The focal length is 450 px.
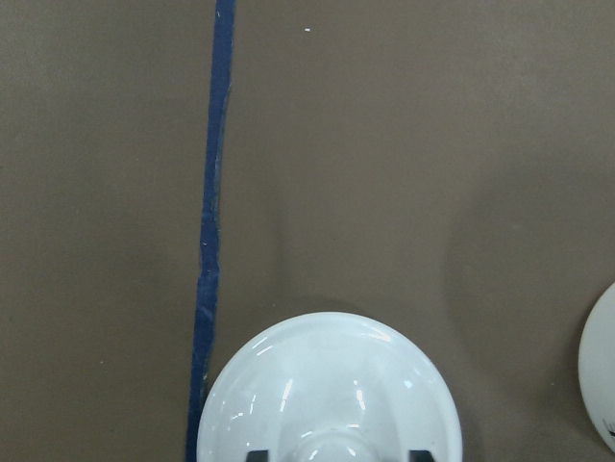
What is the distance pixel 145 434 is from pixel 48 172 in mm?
129

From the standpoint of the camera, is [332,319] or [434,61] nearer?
[332,319]

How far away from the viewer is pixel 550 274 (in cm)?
20.8

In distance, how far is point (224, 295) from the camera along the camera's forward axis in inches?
8.08

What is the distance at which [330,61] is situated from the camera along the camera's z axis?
218 millimetres

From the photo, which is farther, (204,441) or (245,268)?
(245,268)

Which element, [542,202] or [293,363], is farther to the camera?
[542,202]

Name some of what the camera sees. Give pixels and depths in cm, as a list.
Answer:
- lid (327, 395): 19.1 cm

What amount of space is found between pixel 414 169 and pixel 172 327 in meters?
0.14

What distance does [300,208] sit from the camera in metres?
0.21

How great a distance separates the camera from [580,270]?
0.21 meters

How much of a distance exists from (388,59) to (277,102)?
0.06 meters

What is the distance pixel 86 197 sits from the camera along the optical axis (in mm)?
210

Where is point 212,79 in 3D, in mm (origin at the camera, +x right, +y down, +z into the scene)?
(-46, -74, 216)

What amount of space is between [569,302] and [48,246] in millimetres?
243

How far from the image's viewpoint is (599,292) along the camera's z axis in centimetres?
20.7

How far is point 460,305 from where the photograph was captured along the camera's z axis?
0.676 ft

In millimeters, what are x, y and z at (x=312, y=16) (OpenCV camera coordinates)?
(3, -107, 221)
